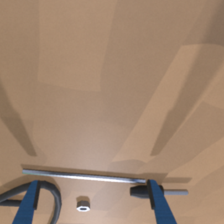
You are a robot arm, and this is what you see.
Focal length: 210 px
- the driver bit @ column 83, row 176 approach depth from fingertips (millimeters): 6
